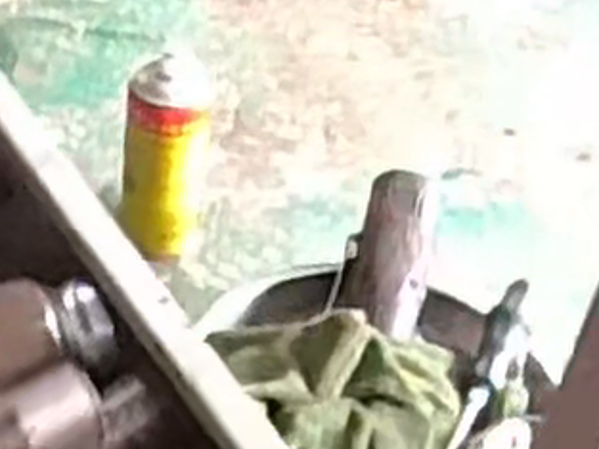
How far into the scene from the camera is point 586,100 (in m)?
1.32

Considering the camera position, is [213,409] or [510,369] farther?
[510,369]

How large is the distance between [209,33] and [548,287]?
0.40 metres

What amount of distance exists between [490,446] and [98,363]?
0.51 m

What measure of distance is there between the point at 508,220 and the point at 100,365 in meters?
0.78

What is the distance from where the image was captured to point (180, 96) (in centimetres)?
99.2

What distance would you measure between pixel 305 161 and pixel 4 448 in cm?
86.5

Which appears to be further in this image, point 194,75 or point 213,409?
point 194,75

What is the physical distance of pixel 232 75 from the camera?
126.7cm

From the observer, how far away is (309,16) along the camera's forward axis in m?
1.37

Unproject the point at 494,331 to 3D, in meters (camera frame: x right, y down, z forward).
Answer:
(0.132, 0.073, 0.948)

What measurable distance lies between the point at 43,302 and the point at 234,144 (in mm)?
773

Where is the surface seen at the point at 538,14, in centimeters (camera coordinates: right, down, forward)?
(24.0, -21.2, 142.5)

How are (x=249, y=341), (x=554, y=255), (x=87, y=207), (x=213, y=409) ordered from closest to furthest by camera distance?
(x=213, y=409) → (x=87, y=207) → (x=249, y=341) → (x=554, y=255)

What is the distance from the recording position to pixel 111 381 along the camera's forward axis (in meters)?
0.43

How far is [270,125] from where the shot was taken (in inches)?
48.26

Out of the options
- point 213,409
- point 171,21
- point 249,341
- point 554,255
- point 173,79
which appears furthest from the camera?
point 171,21

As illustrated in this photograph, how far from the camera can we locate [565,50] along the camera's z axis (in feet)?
4.52

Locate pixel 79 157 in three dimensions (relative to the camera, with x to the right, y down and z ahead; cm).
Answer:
(-18.8, -5.7, 116.2)

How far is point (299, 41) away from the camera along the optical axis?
133.2 centimetres

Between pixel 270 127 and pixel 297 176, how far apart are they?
6.6 centimetres

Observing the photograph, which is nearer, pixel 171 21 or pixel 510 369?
pixel 510 369

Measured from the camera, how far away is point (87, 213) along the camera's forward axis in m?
0.45
